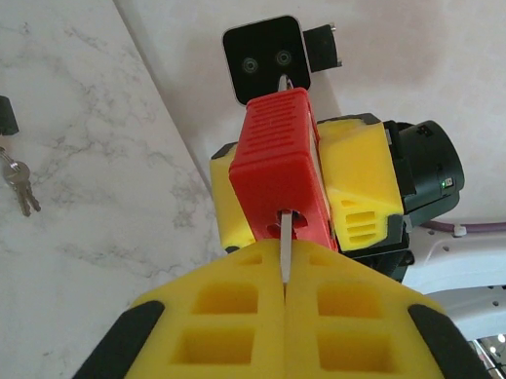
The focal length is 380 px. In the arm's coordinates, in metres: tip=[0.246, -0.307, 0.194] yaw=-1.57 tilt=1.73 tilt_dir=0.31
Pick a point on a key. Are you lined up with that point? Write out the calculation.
Key: at (285, 250)
Spot straight below the gripper: left of the image
Offset right in the image ≈ -0.008 m (measured in the arm's xy plane; from this camera angle, the point appears right of the landing spot)
Offset up in the image ≈ -0.012 m
Image right, in the arm's axes = (cos(yaw), sin(yaw)) = (cos(-1.57), sin(-1.57)) = (0.001, -1.000)
Image up, in the arm's axes = (-sin(yaw), cos(yaw)) = (1.000, 0.001)
Move = offset right × image right + offset up × image up = -0.008 × (0.001, -1.000) + (-0.012) × (1.000, 0.001) = (-0.012, 0.008) m
Target = tip + move = (0.246, -0.307) + (-0.012, 0.008) = (0.234, -0.299) m
Length of the move = √((-0.012)² + 0.008²) = 0.014 m
Lined up (within 0.02 m)? 0.014 < 0.02, so yes
